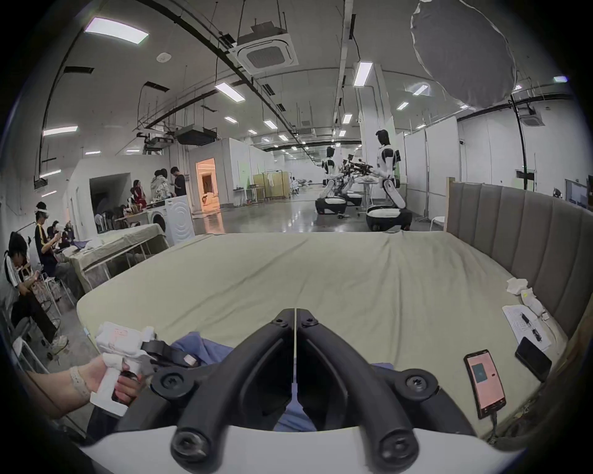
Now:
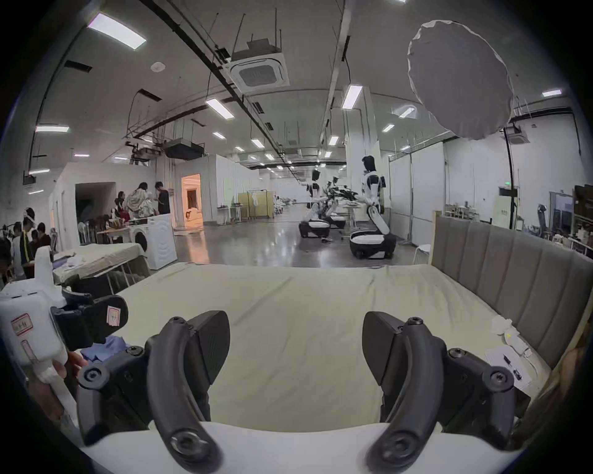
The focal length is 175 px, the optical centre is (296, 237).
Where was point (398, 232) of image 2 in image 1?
[415, 208]
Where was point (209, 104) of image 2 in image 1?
[219, 88]
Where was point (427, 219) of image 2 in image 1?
[443, 194]
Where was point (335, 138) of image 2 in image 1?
[349, 116]
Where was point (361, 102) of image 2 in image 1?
[373, 79]
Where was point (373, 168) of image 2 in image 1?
[388, 142]
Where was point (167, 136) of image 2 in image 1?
[179, 124]
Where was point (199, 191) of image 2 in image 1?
[214, 175]
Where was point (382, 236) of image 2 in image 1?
[398, 210]
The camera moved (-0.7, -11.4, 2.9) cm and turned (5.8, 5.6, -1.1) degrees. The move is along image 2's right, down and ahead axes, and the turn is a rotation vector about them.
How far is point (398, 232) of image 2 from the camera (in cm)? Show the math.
In image 1: (415, 208)
Lens distortion: too large to triangulate
Depth ≈ 345.1 cm
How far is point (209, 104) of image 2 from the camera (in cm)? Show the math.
In image 1: (219, 88)
Lens distortion: too large to triangulate
Depth ≈ 305.3 cm
